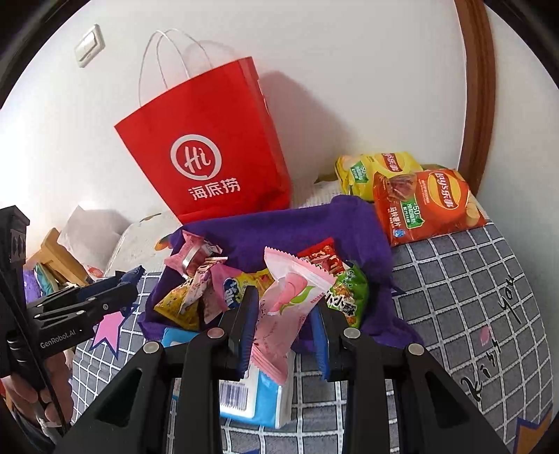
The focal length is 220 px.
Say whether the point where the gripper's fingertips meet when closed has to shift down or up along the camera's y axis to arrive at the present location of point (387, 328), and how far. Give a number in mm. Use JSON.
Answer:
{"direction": "down", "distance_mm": 55}

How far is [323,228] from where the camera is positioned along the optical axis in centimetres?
32.6

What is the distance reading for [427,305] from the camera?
21.4 centimetres

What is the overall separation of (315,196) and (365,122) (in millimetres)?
188

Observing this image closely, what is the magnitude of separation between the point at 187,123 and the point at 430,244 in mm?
390

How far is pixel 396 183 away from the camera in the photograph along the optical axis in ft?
0.908

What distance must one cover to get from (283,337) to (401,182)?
0.273 metres

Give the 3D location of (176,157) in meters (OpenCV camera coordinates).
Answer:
(-0.166, -0.124, 0.286)

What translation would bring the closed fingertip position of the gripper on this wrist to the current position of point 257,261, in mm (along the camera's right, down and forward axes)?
(-41, -1, 198)

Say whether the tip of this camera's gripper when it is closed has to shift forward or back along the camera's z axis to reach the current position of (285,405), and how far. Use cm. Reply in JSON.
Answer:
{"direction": "forward", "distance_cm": 2.8}

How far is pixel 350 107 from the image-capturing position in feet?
1.128

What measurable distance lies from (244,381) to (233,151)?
0.935 ft

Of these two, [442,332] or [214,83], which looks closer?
[442,332]

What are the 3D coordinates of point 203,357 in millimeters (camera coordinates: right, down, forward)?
(-27, 40, 60)

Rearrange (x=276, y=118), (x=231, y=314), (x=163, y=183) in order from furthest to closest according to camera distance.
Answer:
(x=276, y=118) → (x=163, y=183) → (x=231, y=314)

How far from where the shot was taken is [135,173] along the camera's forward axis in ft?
1.416

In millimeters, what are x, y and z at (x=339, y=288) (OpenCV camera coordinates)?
(62, 57, 230)

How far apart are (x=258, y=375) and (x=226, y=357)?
0.128 meters

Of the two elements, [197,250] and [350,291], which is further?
[197,250]

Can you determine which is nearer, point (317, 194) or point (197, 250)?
point (197, 250)

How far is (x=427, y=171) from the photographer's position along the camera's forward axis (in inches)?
10.79

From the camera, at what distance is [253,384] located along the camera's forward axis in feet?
0.529

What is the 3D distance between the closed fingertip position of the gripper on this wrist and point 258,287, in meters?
0.107

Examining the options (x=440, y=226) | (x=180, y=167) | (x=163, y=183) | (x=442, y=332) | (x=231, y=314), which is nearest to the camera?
(x=231, y=314)

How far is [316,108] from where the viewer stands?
1.149ft

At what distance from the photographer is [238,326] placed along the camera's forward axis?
0.079 meters

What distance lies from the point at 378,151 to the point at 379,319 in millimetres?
361
